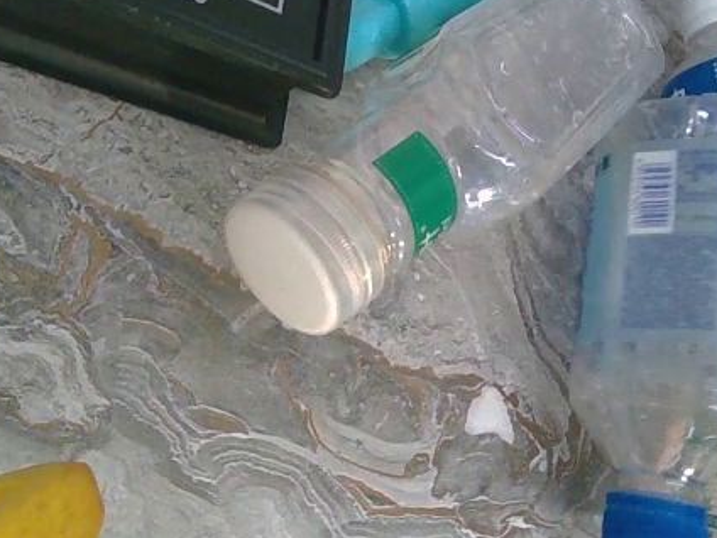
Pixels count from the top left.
(1) Suppose the robot spins its wrist half a turn around the camera's viewing axis. Would the blue cap @ [656, 530] then appear right or left of the white cap @ [300, 261]?
Solution: left
(2) Sweeping your eyes right to left across the picture, which one do you see second, the white cap @ [300, 261] or the blue cap @ [656, 530]?
Solution: the white cap
